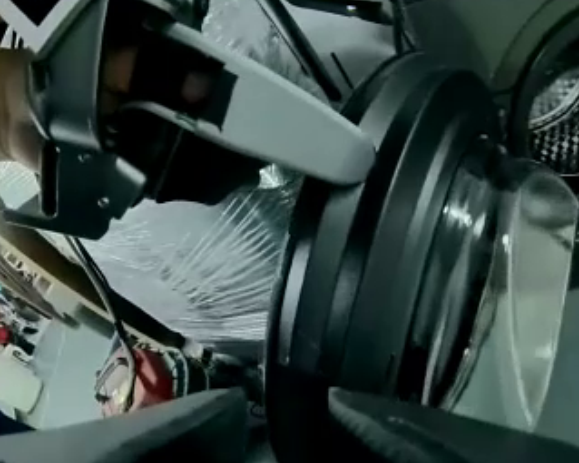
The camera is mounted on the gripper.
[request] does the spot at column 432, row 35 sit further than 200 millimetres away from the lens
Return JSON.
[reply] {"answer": true}
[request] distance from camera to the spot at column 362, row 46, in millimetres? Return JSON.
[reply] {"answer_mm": 882}
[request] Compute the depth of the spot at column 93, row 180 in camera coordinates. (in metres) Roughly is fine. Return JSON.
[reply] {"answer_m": 0.12}
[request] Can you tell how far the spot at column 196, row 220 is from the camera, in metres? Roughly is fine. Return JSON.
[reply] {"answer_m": 0.42}
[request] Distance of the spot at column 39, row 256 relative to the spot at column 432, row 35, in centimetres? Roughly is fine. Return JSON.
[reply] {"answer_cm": 122}
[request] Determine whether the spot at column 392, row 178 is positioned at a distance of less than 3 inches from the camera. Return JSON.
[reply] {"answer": false}
